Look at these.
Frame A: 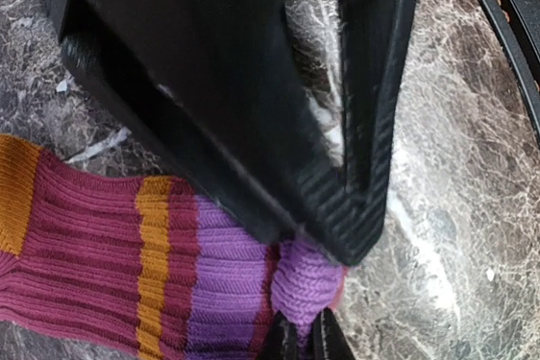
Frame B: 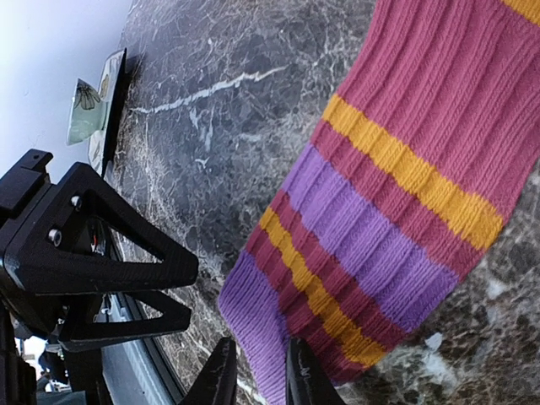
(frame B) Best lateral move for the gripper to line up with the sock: right.
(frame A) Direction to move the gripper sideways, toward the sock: left.
